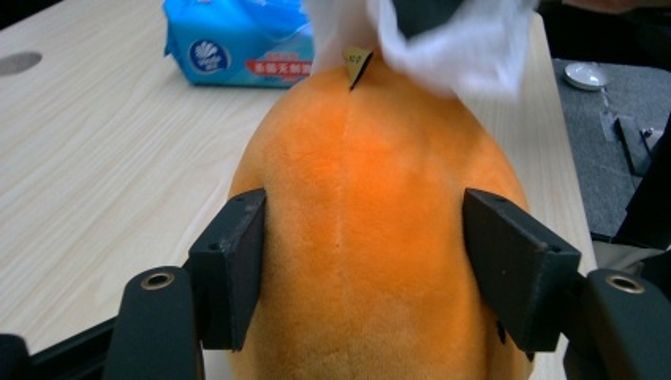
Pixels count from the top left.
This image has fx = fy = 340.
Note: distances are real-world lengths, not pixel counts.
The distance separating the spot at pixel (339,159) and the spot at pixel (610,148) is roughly fifty-six inches.
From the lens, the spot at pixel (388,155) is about four inches away.
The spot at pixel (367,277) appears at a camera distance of three inches.
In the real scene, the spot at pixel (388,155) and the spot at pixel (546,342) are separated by two inches, point to point.
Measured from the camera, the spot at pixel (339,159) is three inches away.
